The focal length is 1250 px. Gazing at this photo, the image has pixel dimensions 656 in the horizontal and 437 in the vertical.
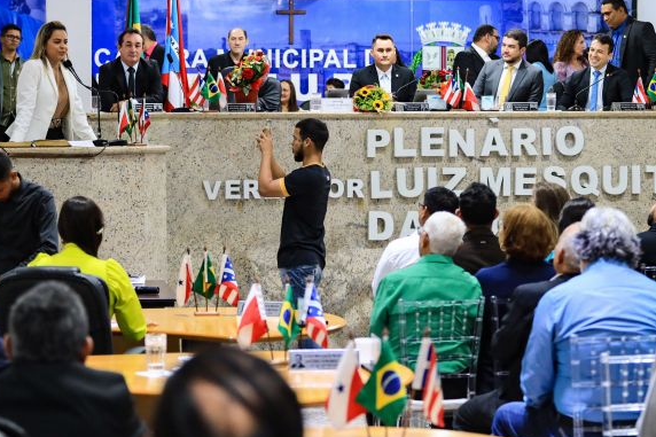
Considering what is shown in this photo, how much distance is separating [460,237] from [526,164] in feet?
15.8

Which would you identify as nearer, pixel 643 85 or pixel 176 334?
pixel 176 334

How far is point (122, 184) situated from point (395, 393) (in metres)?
5.22

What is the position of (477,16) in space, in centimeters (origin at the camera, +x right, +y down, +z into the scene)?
(198, -267, 1645)

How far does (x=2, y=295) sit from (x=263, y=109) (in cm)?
551

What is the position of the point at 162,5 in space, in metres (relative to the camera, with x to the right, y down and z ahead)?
(-2.13, -2.74, 16.06)

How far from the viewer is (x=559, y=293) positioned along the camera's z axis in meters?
4.18

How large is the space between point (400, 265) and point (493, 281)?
4.47 ft

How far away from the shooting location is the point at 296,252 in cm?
754

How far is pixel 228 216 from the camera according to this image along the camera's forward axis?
976cm

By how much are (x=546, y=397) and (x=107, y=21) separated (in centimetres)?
1239

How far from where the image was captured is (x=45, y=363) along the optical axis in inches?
108

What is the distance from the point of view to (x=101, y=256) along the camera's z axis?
8.19 m

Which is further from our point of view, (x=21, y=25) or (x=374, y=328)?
(x=21, y=25)

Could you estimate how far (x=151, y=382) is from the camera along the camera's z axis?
4.09m

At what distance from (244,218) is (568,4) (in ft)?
27.5

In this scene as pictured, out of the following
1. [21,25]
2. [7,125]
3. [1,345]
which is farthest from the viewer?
[21,25]

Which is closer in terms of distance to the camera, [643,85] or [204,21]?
[643,85]

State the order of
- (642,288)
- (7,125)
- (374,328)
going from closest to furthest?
(642,288)
(374,328)
(7,125)

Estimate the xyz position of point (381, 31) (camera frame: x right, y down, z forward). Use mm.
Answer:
(701, -2458, 16389)

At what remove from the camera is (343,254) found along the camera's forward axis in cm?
985

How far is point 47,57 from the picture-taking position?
26.9 ft

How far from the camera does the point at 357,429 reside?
353 centimetres
